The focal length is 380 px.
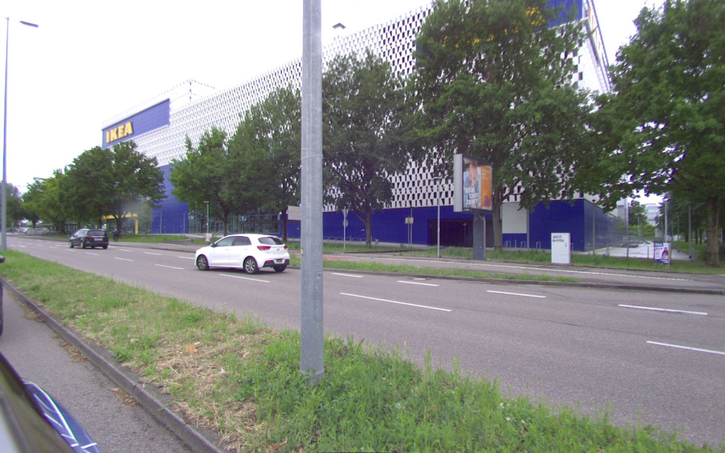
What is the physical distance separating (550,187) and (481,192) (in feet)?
20.0

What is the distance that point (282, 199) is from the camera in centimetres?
3876

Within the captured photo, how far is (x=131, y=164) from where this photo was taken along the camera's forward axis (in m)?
57.4

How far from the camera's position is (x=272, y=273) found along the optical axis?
42.6 feet

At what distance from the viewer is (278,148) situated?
35.7 metres

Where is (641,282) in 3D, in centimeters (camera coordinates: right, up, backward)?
(911, -180, -1206)

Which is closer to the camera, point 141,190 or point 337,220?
point 337,220

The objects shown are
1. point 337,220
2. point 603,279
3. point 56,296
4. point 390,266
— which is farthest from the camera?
point 337,220

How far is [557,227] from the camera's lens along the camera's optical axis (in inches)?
1407

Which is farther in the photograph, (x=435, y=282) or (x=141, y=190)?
(x=141, y=190)

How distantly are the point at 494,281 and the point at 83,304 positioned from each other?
11.3m

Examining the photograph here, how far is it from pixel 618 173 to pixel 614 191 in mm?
3267

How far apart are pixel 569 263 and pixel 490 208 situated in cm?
498

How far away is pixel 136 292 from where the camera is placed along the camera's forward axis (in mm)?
7893

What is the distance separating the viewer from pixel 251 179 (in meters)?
39.1

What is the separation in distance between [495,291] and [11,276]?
1357 cm

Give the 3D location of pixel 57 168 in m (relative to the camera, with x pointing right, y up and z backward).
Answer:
(-62.59, 11.47, -78.66)

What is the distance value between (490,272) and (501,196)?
12769mm

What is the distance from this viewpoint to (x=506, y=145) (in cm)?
2182

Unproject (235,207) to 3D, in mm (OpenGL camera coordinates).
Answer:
(-14732, 2063, -45628)

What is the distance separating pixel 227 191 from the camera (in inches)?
1665

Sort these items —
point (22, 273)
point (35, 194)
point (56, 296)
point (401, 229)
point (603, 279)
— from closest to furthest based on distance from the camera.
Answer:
point (56, 296) < point (22, 273) < point (603, 279) < point (401, 229) < point (35, 194)

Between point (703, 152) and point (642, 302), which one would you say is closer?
point (642, 302)
